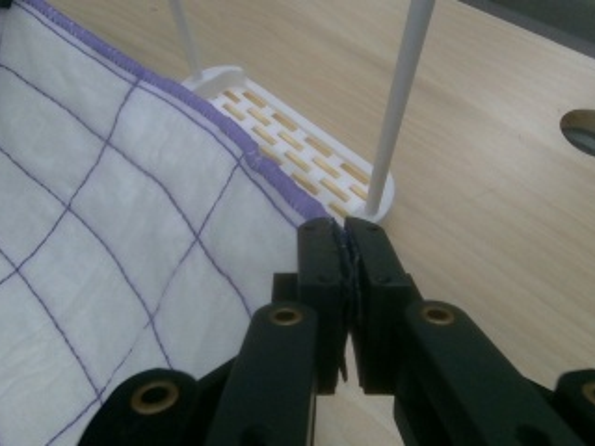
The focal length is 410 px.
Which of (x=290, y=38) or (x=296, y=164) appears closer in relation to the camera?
(x=296, y=164)

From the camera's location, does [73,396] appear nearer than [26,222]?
Yes

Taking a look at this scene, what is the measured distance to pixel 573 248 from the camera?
0.767 ft

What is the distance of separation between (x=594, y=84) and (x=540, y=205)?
0.139 meters

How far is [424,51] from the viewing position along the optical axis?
33.5cm

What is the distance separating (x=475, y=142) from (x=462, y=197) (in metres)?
0.052

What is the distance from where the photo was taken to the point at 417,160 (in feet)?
0.886

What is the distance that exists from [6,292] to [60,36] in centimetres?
14.3

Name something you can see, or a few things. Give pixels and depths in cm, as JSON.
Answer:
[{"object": "cloth", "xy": [90, 231], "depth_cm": 22.2}, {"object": "rack", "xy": [296, 140], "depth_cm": 26.6}]

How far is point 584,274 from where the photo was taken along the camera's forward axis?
22.5 centimetres

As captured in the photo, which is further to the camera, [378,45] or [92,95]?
[378,45]

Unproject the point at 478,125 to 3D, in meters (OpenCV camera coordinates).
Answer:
(0.130, -0.070, 0.289)

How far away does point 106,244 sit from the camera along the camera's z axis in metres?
0.216

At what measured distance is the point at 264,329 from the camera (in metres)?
0.066

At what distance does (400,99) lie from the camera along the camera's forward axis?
0.153 meters

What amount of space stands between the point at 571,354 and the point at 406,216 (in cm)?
11.0

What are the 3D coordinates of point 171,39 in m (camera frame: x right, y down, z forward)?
(-0.107, -0.157, 0.344)

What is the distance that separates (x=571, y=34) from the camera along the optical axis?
1.390 metres
